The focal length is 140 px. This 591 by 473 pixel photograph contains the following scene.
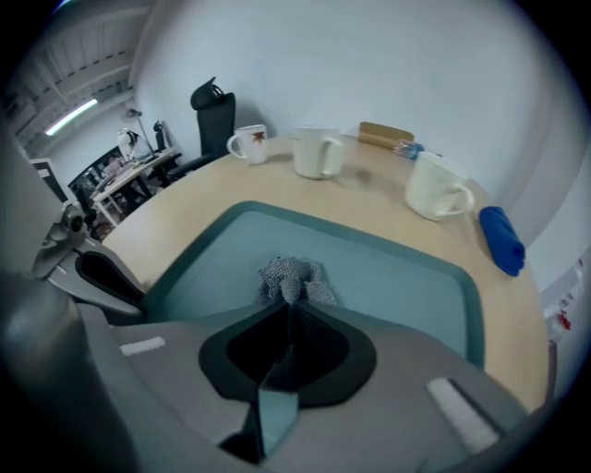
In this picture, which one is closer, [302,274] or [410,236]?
[302,274]

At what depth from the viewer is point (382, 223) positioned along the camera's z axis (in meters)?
0.18

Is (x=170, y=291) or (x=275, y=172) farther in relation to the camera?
(x=275, y=172)

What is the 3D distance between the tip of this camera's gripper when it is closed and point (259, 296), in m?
0.04

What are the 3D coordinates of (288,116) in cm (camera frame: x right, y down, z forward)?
(-3.2, -70.5, 69.3)

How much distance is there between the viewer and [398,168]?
31.4 centimetres

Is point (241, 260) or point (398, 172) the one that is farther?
point (398, 172)

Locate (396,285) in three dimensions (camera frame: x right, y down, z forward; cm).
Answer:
(10.7, 5.4, 12.1)

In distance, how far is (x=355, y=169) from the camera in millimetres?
299

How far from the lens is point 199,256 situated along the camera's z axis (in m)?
0.15

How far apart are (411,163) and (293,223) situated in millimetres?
477

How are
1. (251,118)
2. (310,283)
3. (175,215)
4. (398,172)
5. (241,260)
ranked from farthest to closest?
1. (251,118)
2. (398,172)
3. (175,215)
4. (241,260)
5. (310,283)

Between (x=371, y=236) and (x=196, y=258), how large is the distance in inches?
8.47

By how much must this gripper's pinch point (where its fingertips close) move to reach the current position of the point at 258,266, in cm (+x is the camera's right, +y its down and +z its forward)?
(-3.2, -1.7, 3.8)

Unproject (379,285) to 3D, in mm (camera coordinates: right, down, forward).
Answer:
(88, 53, 123)

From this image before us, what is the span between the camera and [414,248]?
14.7cm

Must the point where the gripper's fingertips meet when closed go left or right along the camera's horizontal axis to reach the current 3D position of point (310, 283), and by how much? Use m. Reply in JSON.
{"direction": "right", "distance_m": 0.022}

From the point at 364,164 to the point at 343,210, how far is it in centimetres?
22.0

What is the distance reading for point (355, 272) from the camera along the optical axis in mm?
135

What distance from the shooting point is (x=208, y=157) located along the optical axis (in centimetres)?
58.8

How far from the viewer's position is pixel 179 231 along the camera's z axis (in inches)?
7.36

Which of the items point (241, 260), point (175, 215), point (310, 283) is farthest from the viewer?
point (175, 215)

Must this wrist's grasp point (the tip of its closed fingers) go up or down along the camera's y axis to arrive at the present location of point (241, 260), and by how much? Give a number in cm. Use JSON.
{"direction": "up", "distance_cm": 2.2}

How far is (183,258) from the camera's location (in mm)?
141

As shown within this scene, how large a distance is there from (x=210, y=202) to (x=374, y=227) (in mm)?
278

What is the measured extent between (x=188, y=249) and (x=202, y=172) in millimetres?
314

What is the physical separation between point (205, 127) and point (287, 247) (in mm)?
1182
